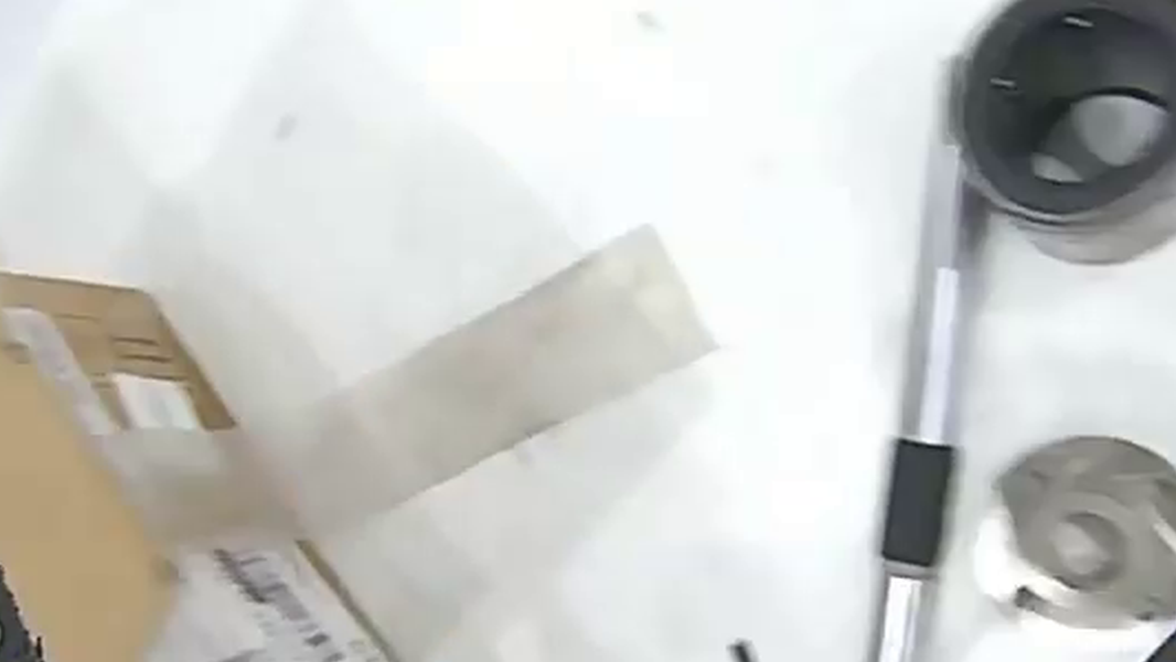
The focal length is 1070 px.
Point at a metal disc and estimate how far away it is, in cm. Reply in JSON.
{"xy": [1080, 524], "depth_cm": 25.8}
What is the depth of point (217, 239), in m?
0.45
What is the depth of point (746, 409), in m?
0.33
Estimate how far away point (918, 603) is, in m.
0.29
